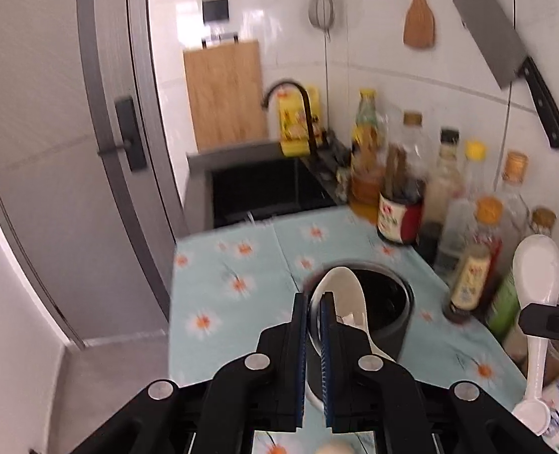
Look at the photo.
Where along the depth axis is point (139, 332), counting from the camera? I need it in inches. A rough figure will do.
59

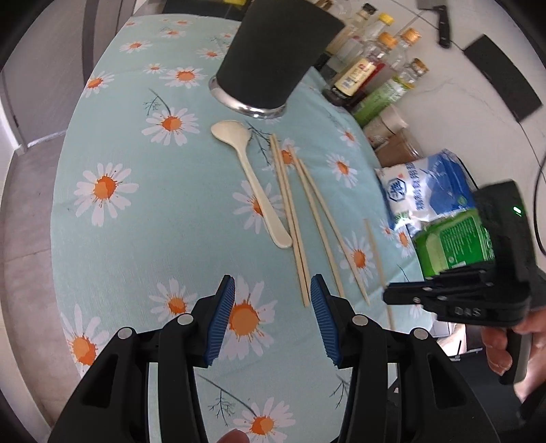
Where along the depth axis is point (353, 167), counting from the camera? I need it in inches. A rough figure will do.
12

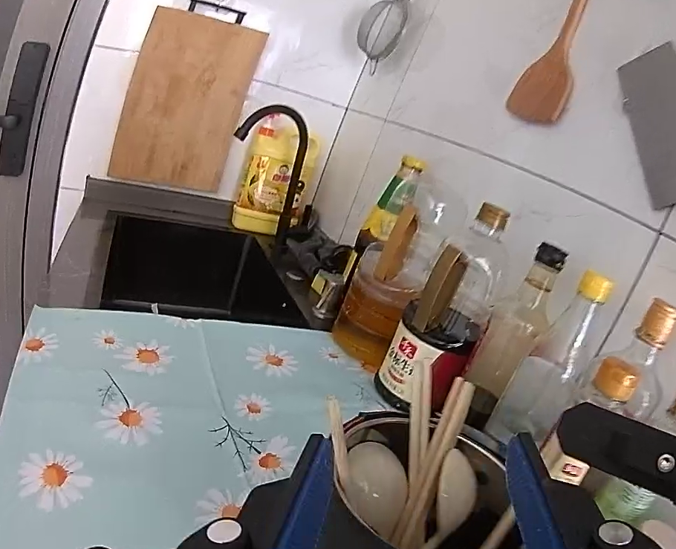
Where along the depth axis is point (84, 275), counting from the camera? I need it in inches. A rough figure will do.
23

